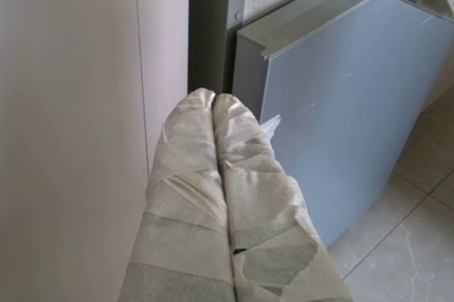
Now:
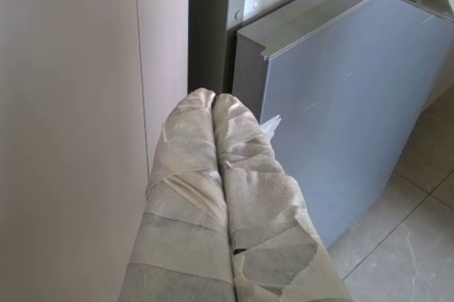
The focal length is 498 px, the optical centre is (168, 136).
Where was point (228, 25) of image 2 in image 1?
[228, 25]
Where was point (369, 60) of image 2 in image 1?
[368, 60]
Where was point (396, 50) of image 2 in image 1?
[396, 50]
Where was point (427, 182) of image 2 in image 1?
[426, 182]
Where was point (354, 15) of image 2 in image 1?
[354, 15]
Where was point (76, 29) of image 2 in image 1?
[76, 29]
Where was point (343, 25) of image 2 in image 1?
[343, 25]
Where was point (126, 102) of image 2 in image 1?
[126, 102]
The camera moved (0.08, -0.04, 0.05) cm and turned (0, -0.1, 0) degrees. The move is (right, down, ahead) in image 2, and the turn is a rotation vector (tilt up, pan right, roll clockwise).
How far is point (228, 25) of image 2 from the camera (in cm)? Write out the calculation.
Match in image 1: (228, 25)
Lens distortion: small
Corrected for the turn = (228, 25) rotated by (0, 0.1, 0) degrees = (229, 25)
Shift in x = 229 − 228 = 1 px, too small to triangulate
Estimated depth ≈ 55.1 cm
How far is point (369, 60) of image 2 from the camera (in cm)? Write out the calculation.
Match in image 1: (368, 60)
Lens distortion: small
Corrected for the turn = (368, 60) rotated by (0, 0.1, 0) degrees = (369, 60)
Shift in x = 369 − 369 = 0 px, too small to triangulate
Estimated depth ≈ 71.4 cm
